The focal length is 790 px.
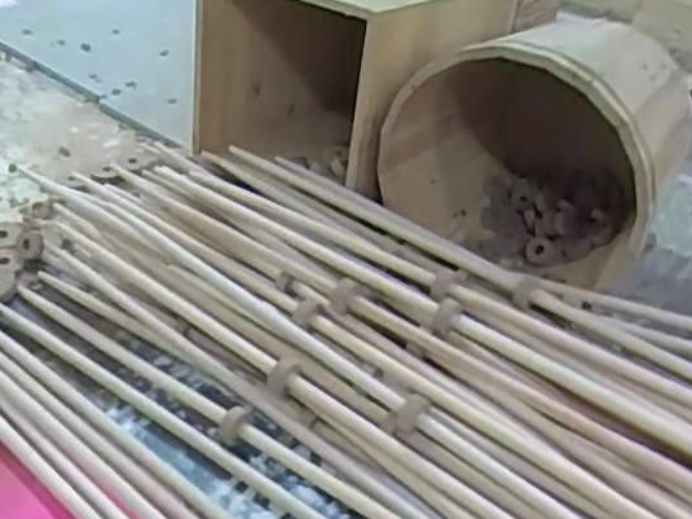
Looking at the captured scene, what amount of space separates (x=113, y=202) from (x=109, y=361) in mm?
178

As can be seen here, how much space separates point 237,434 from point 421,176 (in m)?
0.307

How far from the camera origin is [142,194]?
722mm

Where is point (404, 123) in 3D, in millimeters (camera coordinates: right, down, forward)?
(50, -117, 680)

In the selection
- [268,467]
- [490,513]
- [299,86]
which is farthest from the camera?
[299,86]

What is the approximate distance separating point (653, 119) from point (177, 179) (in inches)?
15.75

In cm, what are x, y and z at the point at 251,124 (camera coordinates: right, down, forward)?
(-10.7, -15.3, 89.6)

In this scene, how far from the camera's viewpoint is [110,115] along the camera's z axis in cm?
96.0

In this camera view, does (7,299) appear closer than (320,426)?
No

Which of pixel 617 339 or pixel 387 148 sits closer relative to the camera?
pixel 617 339

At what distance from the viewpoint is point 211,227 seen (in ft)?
2.121

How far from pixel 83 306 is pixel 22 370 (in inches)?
3.31

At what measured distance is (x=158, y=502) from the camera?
0.498 metres

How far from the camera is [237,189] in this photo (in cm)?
67.8

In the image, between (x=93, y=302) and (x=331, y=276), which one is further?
(x=93, y=302)

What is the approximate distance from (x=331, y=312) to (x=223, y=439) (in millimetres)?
116

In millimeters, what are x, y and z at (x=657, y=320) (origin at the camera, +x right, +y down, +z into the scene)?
(232, 45, 586)

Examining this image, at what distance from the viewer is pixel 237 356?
59.5 centimetres

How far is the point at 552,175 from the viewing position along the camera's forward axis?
832 millimetres

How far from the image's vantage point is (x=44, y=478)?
1.689ft

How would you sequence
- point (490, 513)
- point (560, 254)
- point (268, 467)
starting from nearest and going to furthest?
point (490, 513), point (268, 467), point (560, 254)

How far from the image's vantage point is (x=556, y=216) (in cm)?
74.8

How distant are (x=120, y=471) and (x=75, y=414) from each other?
0.219 feet
